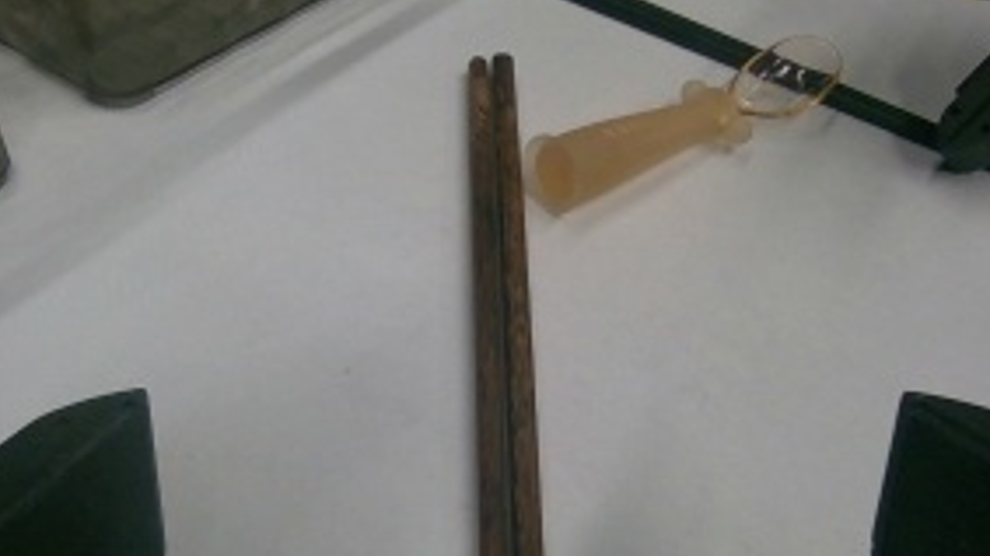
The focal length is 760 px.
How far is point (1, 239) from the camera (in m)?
0.171
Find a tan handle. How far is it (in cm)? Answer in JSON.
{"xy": [589, 159], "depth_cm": 19.7}
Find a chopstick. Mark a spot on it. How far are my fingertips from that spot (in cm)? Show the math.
Where the fingertips would meet: at (517, 411), depth: about 11.2 cm
Chopstick: at (512, 547), depth: about 14.1 cm
Ahead = object depth - fingertip depth = 14.1 - 11.2 = 2.9 cm
Right of the fingertips: about 0.2 cm
Down from the fingertips: about 2.7 cm
Total distance = sqrt(ahead^2 + right^2 + down^2) = sqrt(2.9^2 + 0.2^2 + 2.7^2) = 4.0 cm
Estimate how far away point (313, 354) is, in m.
0.164
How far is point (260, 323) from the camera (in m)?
0.167
